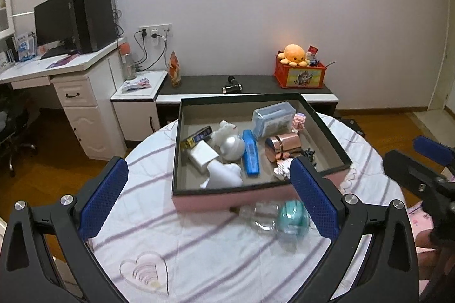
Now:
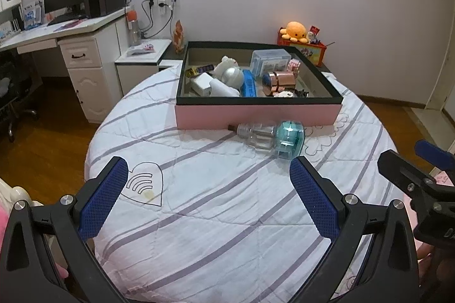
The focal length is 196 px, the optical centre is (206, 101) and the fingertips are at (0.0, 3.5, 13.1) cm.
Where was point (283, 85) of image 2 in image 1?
[287, 150]
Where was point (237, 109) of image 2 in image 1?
[238, 196]
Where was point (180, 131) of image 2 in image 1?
[180, 215]
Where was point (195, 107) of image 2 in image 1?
[193, 198]
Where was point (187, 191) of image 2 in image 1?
[192, 281]
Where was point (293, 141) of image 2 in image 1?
[298, 224]
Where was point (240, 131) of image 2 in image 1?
[242, 213]
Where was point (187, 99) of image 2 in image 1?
[184, 192]
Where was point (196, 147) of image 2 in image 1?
[197, 234]
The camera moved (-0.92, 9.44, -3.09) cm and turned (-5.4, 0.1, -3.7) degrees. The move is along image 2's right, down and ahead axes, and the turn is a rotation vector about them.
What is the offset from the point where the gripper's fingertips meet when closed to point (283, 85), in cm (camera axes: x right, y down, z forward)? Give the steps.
Match in image 1: (287, 150)
Lens distortion: too large to triangulate
Depth by eye ≈ 34.5 cm
Right of the camera ≈ 14.2 cm
Down from the camera ≈ -3.0 cm
Offset = (right, down, depth) - fingertips = (14.2, -3.0, 34.5) - (0.0, 3.5, 13.1) = (14.2, -6.5, 21.4) cm
Between the fingers? no
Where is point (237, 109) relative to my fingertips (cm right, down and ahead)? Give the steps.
Match in image 1: (238, 196)
Lens distortion: too large to triangulate
Depth by eye ≈ 27.9 cm
Right of the camera = (x - centre x) * depth / focal length = (237 - 206) * 27.9 / 196 = 4.4 cm
Down from the camera = (y - centre y) * depth / focal length = (109 - 101) * 27.9 / 196 = 1.1 cm
Offset = (right, down, depth) - fingertips = (4.4, 1.1, 27.9) - (0.0, 3.5, 13.1) = (4.4, -2.4, 14.8) cm
Between the fingers? no
